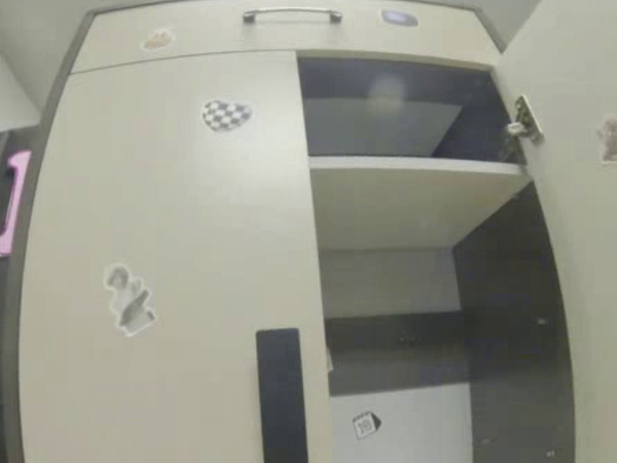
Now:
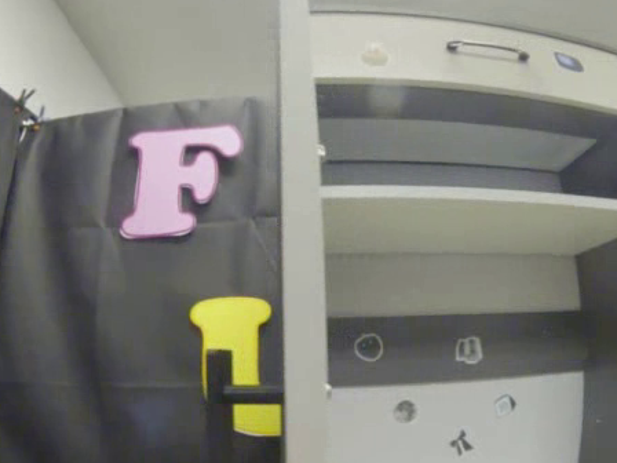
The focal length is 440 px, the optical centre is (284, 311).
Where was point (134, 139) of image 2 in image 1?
[12, 159]
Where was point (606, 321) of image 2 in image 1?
[489, 321]
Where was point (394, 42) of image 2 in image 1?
[186, 21]
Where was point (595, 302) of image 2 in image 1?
[476, 300]
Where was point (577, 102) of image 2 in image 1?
[404, 56]
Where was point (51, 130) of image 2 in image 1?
out of view
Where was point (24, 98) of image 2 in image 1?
out of view
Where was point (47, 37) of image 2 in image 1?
out of view
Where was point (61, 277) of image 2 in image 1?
out of view
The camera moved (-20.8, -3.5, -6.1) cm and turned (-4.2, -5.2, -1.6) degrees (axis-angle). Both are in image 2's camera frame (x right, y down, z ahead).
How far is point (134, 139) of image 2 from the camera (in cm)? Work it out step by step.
Same point in image 1: (12, 159)
Lens distortion: too large to triangulate
Depth by eye ≈ 97.8 cm
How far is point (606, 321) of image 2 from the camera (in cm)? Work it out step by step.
Same point in image 1: (489, 321)
Lens distortion: too large to triangulate
Depth by eye ≈ 57.8 cm
